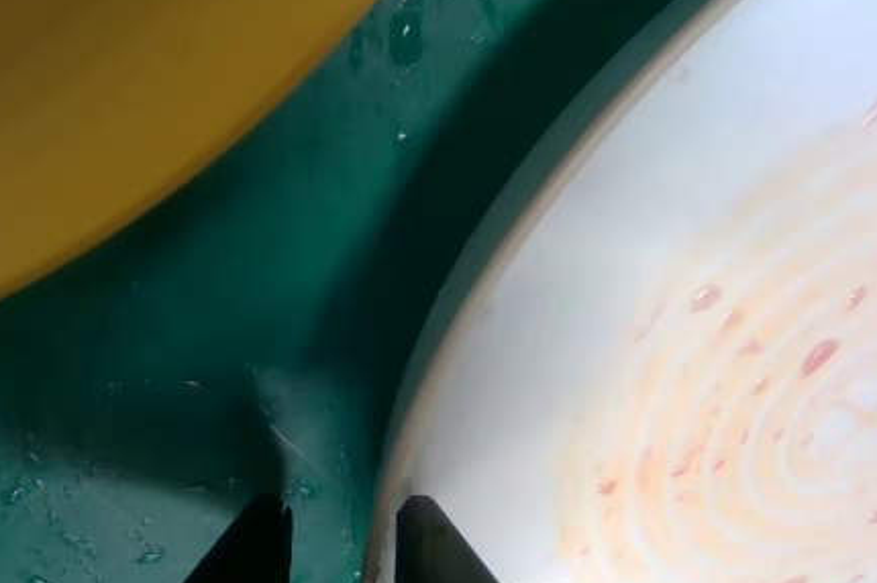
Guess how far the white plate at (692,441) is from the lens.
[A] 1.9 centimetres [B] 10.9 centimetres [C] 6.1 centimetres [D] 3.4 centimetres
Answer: [B]
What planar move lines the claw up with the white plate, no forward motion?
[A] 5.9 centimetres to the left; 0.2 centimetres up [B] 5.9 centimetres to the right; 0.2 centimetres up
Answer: [B]
